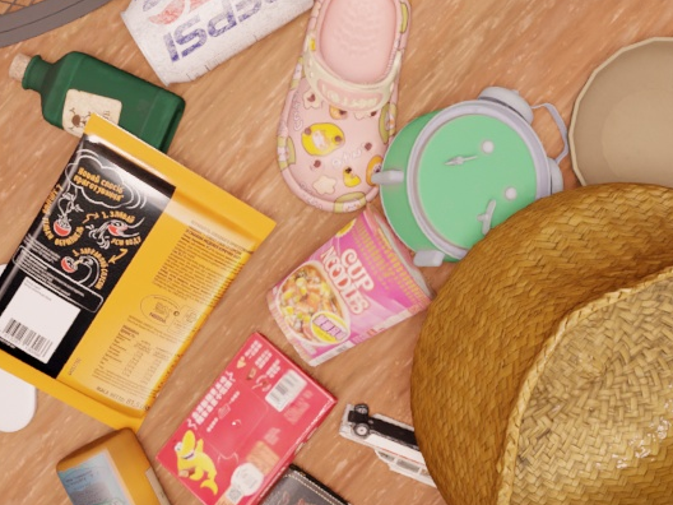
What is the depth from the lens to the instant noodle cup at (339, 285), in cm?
91.4
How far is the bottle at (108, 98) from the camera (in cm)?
90.8
